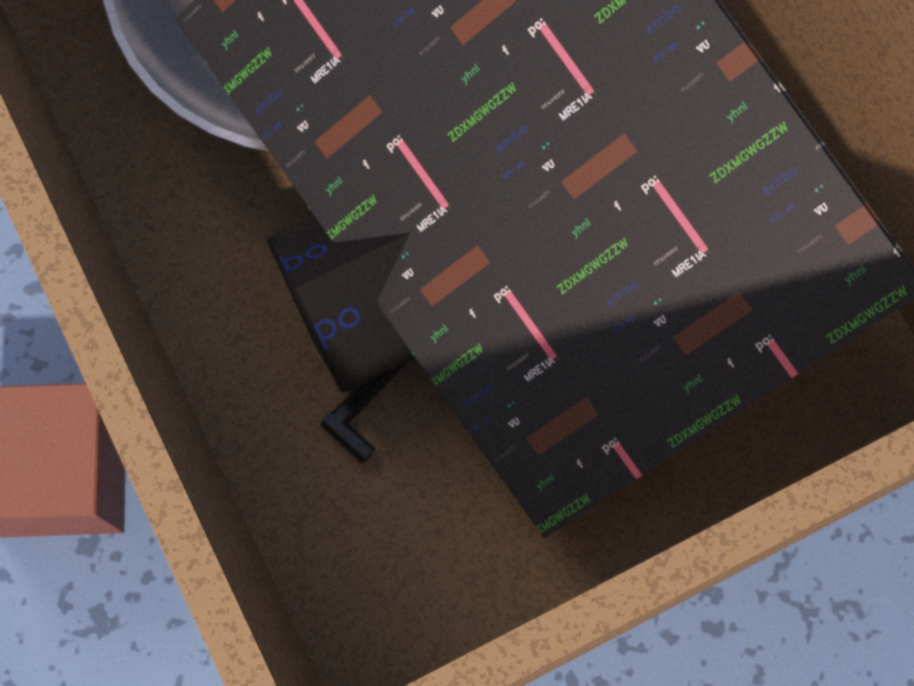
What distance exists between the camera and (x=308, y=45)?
18.71 inches

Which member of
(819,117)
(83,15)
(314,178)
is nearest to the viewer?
(314,178)

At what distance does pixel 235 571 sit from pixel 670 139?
182 mm

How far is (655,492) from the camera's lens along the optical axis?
514 millimetres

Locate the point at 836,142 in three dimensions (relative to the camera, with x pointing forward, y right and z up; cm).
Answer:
(51.5, 13.2, 6.9)

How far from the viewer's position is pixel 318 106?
1.569 ft

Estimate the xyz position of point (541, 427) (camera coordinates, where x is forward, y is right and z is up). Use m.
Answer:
(0.474, 0.027, -0.027)

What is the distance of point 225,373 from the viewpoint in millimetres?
524

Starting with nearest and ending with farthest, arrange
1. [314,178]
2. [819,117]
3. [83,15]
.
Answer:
1. [314,178]
2. [819,117]
3. [83,15]

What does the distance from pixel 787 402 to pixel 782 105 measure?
0.129 meters

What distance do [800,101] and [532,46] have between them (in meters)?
0.125

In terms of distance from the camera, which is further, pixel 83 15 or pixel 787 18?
pixel 83 15

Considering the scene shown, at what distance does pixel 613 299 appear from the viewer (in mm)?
459

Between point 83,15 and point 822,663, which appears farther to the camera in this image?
point 83,15

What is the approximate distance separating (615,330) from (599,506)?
3.13 inches

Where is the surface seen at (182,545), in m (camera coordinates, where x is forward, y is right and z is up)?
(0.341, -0.063, -0.046)

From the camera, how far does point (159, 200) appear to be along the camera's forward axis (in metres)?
0.540

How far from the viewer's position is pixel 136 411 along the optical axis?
1.146 ft

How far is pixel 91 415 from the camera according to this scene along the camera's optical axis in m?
0.478

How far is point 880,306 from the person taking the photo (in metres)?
0.433

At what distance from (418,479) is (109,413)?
7.14 inches

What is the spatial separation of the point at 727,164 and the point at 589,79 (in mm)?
49
